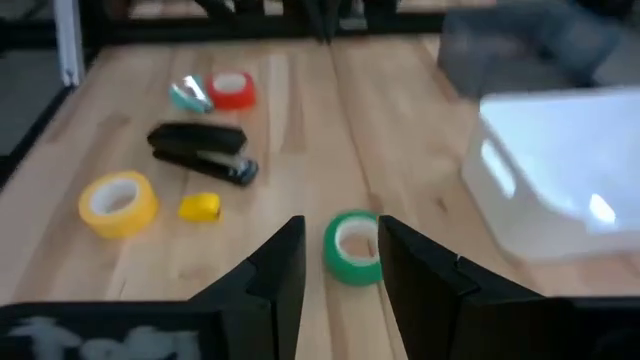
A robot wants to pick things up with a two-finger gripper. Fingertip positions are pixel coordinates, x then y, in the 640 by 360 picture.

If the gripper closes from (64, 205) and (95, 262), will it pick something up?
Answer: No

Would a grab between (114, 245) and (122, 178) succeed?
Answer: Yes

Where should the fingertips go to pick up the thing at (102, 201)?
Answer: [[79, 234], [163, 185]]

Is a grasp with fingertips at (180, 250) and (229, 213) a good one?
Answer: No

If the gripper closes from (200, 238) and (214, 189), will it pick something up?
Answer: Yes

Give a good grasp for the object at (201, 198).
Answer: [[200, 237], [206, 189]]

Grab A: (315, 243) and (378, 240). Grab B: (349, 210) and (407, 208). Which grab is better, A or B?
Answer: A

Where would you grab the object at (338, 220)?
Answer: [[311, 249], [354, 251]]

